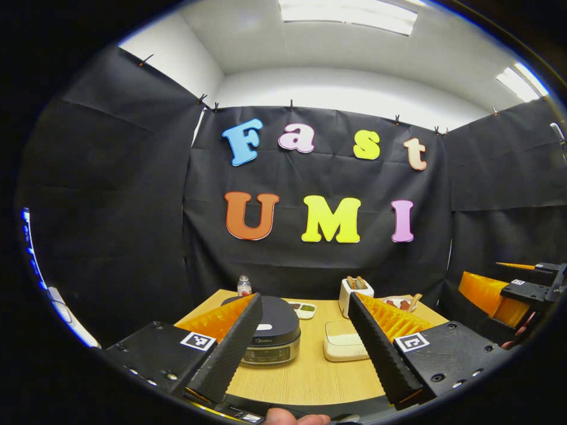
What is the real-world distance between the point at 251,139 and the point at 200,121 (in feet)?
1.444

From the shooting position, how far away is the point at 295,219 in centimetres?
103.5

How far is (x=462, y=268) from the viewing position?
68.4 centimetres

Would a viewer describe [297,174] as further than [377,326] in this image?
Yes

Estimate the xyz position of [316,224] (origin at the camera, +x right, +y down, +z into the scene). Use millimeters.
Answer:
(183, 72, 1026)

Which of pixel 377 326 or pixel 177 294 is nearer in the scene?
pixel 377 326

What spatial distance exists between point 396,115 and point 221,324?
154.8 cm

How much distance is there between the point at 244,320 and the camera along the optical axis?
0.328ft

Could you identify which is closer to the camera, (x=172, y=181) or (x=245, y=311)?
(x=245, y=311)

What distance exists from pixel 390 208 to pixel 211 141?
1216 mm

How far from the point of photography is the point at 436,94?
1021 mm

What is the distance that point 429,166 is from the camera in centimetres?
90.0

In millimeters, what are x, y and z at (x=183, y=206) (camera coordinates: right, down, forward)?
(-617, -40, 1043)

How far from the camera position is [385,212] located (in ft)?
3.215

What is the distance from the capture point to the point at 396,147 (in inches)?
38.78

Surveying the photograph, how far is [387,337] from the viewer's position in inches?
2.58

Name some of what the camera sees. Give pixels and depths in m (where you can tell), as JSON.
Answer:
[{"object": "rice cooker", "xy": [269, 331], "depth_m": 0.348}, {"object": "wooden table", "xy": [313, 378]}, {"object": "white chopstick holder", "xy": [344, 346], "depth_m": 0.409}]

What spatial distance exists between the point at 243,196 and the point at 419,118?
4.746 ft
